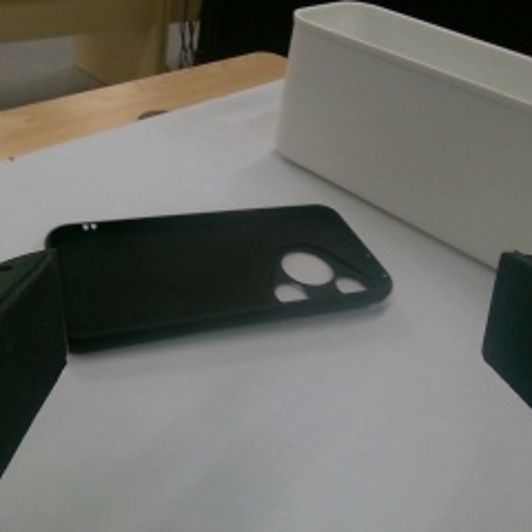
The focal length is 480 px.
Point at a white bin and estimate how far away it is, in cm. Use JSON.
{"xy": [528, 160], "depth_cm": 24.2}
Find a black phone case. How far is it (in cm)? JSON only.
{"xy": [169, 275], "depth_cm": 24.0}
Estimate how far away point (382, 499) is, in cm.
17.2
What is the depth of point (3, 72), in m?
1.900
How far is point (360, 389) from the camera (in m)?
0.208
